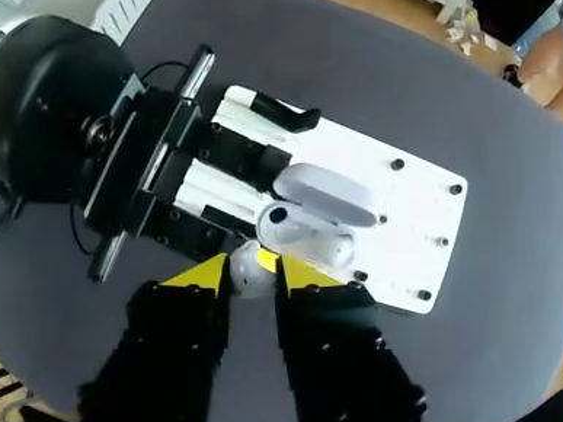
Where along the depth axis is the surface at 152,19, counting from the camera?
About 31.8 centimeters from the camera.
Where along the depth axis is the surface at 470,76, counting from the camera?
About 33.4 centimeters from the camera.
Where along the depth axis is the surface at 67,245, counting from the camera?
About 29.0 centimeters from the camera.
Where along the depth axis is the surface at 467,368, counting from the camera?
About 30.2 centimeters from the camera.
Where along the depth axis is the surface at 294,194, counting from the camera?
About 13.3 centimeters from the camera.
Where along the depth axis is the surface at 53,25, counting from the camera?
About 6.7 centimeters from the camera.
